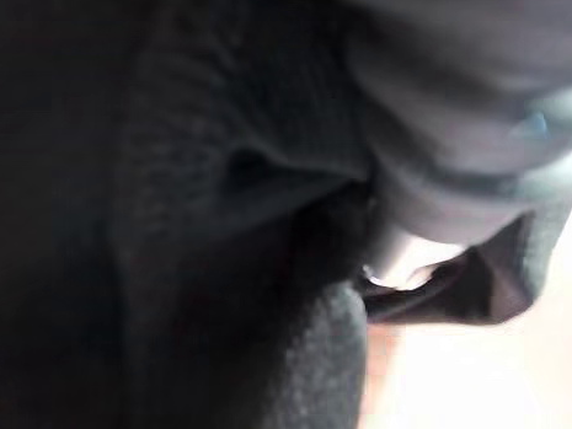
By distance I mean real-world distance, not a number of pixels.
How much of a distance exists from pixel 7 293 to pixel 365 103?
0.292 ft

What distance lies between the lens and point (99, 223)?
0.09 meters

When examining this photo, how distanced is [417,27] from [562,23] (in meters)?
0.02

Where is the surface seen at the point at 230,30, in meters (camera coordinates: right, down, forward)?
(-0.011, -0.038, 0.085)

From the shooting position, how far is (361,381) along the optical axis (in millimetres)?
91

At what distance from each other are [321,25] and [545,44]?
4.4 cm

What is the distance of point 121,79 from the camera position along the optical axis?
8.5 centimetres

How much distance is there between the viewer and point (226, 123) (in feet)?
0.29

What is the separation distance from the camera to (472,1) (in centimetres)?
6.6

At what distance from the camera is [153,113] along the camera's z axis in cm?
8.6

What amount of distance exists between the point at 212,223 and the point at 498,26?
2.64 inches

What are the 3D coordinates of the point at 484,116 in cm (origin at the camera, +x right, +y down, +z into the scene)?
(3.9, -1.9, 7.7)

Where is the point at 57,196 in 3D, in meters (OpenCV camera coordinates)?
(-0.049, -0.004, 0.085)

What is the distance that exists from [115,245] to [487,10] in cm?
8.5

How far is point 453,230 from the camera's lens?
8.1 centimetres

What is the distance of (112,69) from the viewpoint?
0.09 meters

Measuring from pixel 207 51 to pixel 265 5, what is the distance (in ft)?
0.05

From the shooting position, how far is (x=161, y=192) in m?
0.09
